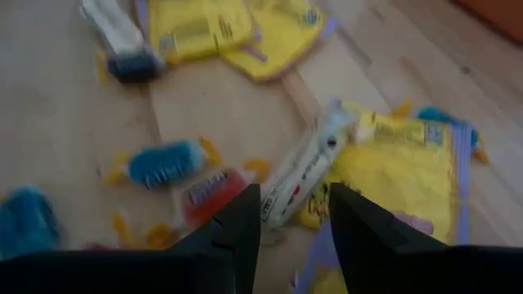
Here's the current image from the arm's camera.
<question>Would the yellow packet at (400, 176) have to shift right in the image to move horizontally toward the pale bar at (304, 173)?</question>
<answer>No</answer>
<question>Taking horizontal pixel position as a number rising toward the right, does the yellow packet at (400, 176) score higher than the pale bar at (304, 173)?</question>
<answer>Yes</answer>
